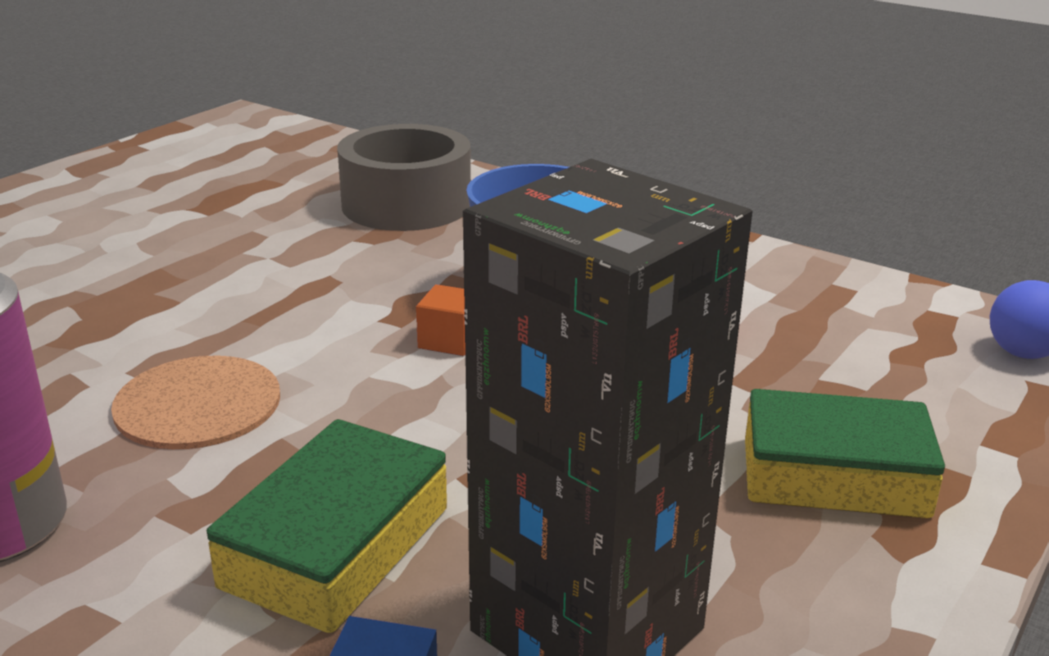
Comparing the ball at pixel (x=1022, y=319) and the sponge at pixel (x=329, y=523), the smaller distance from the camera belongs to the sponge.
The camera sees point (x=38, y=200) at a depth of 0.873 metres.
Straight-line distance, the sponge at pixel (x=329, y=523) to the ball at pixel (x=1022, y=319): 0.416 metres.
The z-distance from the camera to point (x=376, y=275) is 0.765 metres.
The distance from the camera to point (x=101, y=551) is 0.515 metres.
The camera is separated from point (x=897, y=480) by 0.532 metres.
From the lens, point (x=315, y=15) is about 4.488 metres away.
